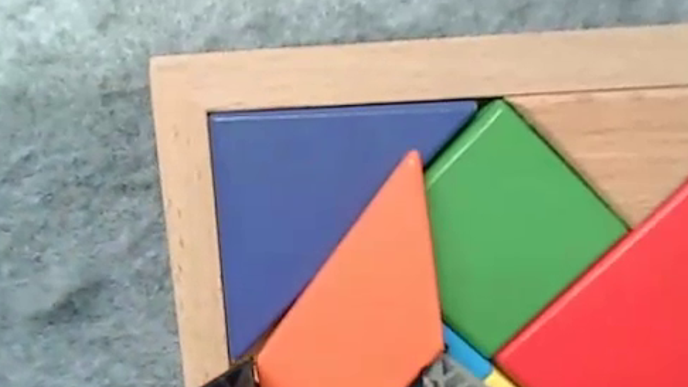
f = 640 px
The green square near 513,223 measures 34mm across.
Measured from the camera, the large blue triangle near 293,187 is 115mm away.
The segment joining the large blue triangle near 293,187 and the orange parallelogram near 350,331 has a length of 28mm.
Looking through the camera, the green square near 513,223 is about 115mm away.
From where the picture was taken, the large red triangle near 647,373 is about 123mm away.
